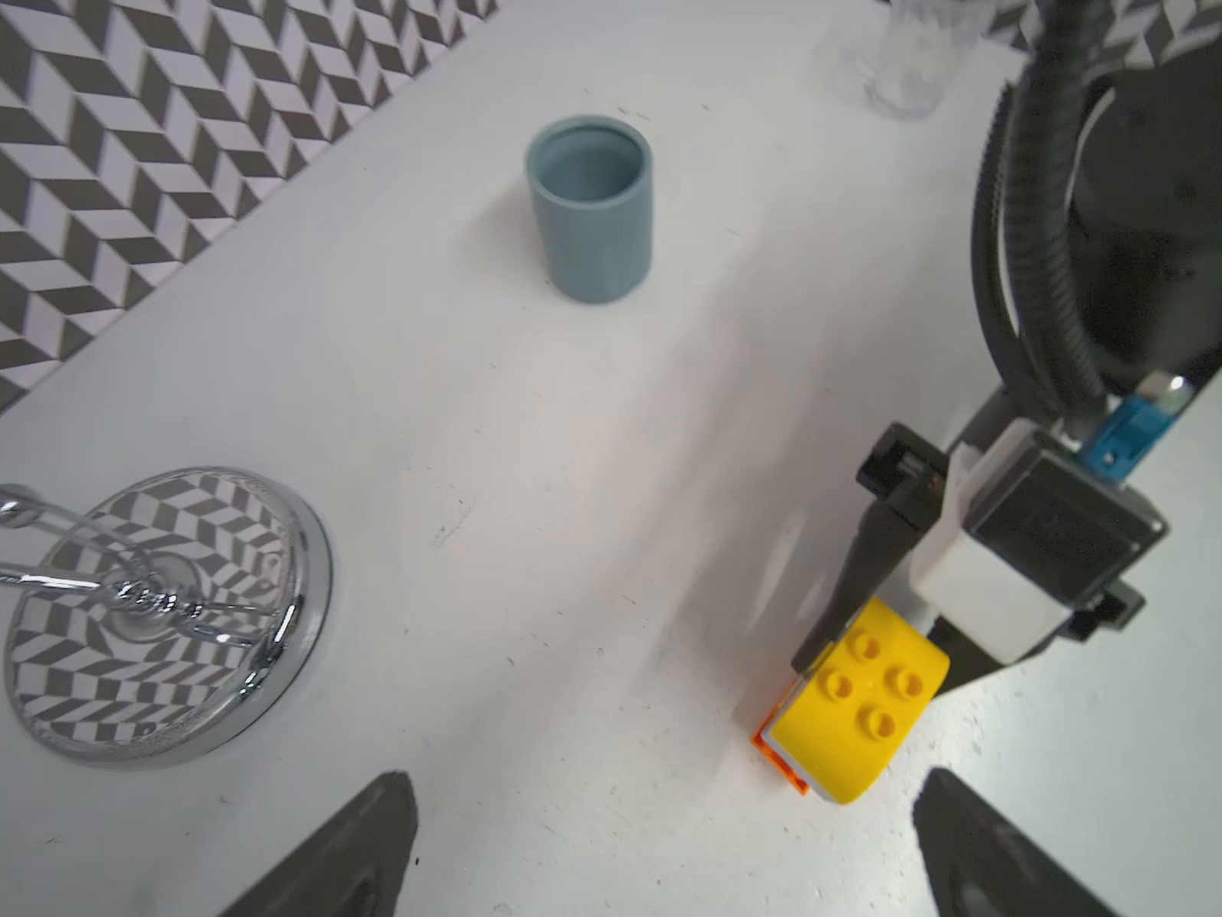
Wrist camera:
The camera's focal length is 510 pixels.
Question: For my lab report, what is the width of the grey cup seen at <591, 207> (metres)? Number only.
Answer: 0.069

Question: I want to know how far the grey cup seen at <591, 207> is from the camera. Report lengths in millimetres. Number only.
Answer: 281

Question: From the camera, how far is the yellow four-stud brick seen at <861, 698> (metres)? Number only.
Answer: 0.180

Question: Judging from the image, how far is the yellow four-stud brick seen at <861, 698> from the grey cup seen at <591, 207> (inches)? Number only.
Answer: 10.1

